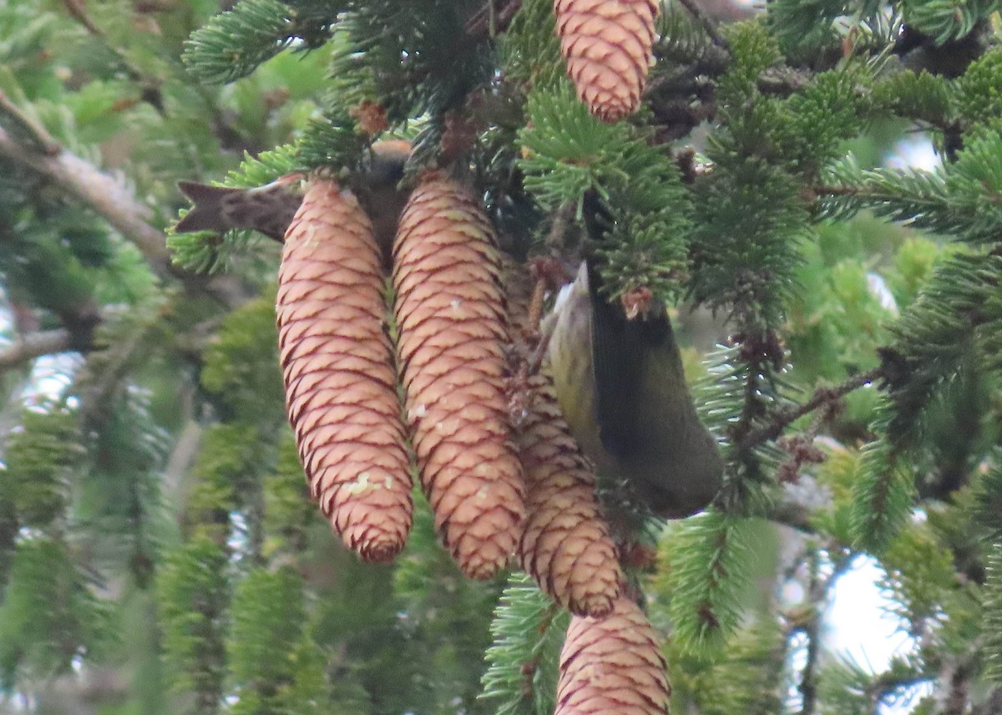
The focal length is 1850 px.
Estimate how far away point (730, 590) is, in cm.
67.3
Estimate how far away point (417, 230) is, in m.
0.558
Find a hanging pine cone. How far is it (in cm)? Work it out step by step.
Pixel: (456, 374)
Edge pixels: (435, 173), (483, 575)
Apparent size = sqrt((483 - 435)^2 + (575 - 173)^2) = 405 px
Actual size ≈ 11.8 cm
Distance = focal length * actual size / apparent size = 1850 * 11.8 / 405 = 53.9 cm
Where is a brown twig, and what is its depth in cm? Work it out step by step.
Pixel: (806, 408)
Edge pixels: (738, 445), (881, 368)
Apparent size = sqrt((881 - 738)^2 + (445 - 368)^2) = 162 px
Actual size ≈ 5.4 cm
Distance = focal length * actual size / apparent size = 1850 * 5.4 / 162 = 61.7 cm
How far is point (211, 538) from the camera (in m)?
0.818
